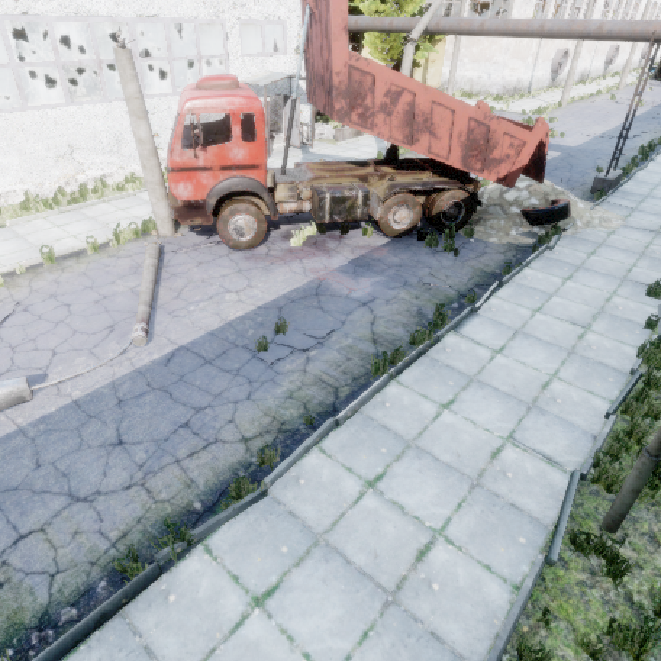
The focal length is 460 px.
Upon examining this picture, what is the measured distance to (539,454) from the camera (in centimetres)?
681

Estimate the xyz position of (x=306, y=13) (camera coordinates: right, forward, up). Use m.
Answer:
(-0.58, 10.59, 7.47)

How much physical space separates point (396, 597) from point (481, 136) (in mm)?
10837

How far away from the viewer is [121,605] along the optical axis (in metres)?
4.83

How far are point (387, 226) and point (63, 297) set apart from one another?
325 inches

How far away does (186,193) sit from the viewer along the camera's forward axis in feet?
35.5

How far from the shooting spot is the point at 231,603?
4966 mm

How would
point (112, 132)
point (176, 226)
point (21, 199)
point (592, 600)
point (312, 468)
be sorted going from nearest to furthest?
point (592, 600) < point (312, 468) < point (176, 226) < point (21, 199) < point (112, 132)

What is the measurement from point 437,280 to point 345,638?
796cm

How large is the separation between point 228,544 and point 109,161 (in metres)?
15.3

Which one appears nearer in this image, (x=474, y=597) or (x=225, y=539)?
(x=474, y=597)

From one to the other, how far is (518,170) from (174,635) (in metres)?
12.7

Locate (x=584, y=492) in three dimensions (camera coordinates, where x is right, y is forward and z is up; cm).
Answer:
(334, 634, -212)

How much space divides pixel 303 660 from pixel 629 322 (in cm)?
901

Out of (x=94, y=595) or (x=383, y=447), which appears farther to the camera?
(x=383, y=447)

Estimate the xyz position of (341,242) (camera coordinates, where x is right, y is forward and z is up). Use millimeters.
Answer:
(282, 12793, 2455)

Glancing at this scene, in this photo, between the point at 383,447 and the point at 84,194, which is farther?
the point at 84,194

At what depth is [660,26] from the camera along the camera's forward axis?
46.4ft

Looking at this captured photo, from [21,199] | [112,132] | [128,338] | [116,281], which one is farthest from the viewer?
[112,132]

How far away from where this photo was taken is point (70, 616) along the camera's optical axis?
15.7 ft

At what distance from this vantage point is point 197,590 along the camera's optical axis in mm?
5055

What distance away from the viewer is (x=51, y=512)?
5.71m

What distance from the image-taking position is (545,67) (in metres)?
40.7
